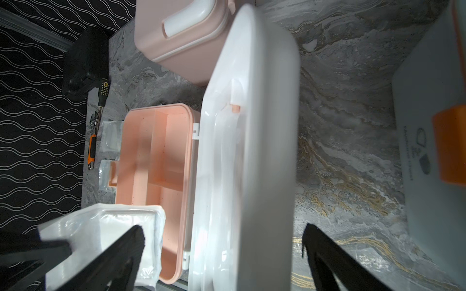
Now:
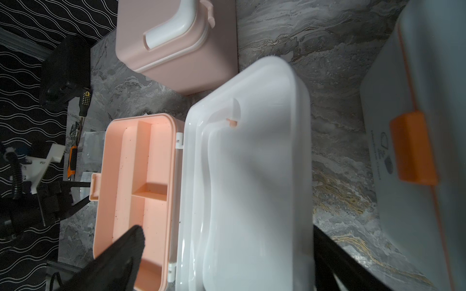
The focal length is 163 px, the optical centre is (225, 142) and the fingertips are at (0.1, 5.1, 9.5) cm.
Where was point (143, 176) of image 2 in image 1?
[159, 165]
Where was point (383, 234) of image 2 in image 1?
[411, 238]
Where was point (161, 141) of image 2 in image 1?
[176, 131]
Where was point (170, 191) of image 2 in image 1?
[186, 181]
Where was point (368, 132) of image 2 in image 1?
[400, 128]
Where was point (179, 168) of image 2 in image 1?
[195, 159]
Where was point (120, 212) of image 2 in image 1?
[137, 199]
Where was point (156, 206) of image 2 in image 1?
[171, 195]
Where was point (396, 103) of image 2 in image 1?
[443, 95]
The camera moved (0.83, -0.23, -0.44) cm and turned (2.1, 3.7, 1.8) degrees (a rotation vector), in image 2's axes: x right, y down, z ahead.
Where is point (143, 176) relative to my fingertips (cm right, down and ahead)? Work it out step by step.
Match in image 1: (159, 165)
Lens distortion: small
With the camera's turn undone = (159, 165) rotated by (-2.1, -3.7, -1.8) degrees = (147, 174)
Disparity in x = 147 - 143 = 4 px, too small to triangulate
Estimated depth ≈ 27.1 cm
Right of the camera ≈ -13.7 cm
Down from the camera ≈ 5.2 cm
Offset = (right, down, depth) - fingertips = (-13.7, 5.2, 27.1) - (0.1, 5.1, 9.5) = (-13.8, 0.1, 17.6) cm
Would closing now pinch that exact spot? no
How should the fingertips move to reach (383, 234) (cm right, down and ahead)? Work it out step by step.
Match in image 1: (411, 238)
Lens distortion: small, but non-square pixels can throw off triangulation
Estimated depth ≈ 20.4 cm
Right of the camera ≈ 19.8 cm
Down from the camera ≈ 10.7 cm
Offset = (right, down, depth) - fingertips = (19.8, 10.7, 20.4) - (0.1, 5.1, 9.5) = (19.7, 5.6, 10.9) cm
Would closing now pinch that exact spot? no
